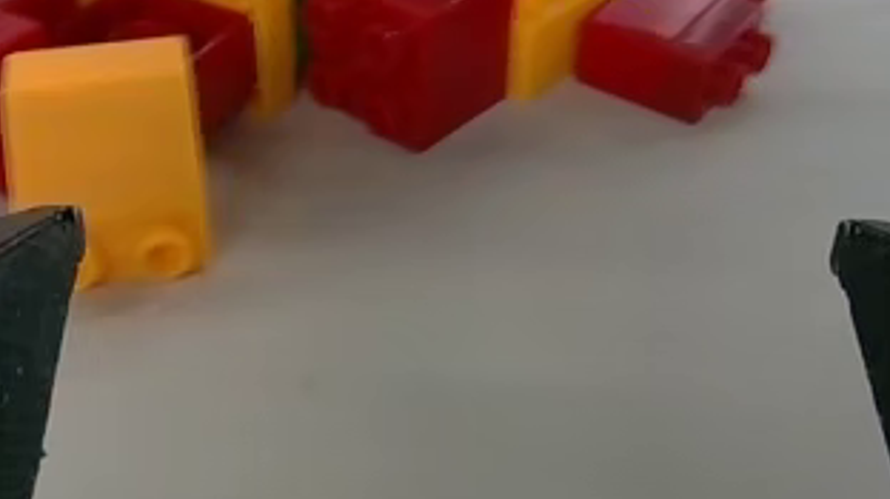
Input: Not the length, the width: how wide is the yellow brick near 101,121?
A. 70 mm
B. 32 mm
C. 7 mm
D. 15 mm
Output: B
